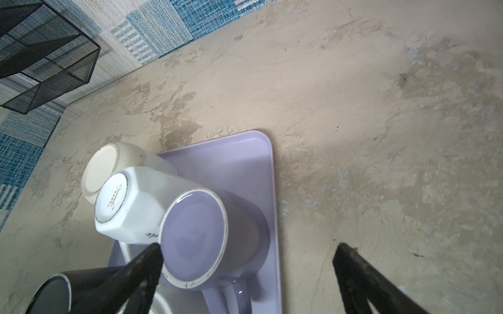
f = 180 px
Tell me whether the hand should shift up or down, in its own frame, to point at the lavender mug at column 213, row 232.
down

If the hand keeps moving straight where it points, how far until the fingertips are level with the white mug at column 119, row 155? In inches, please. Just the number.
5.6

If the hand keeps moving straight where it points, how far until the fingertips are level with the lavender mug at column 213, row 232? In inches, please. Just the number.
1.5

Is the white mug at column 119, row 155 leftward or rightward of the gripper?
left

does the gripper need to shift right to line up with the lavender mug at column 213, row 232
Nope

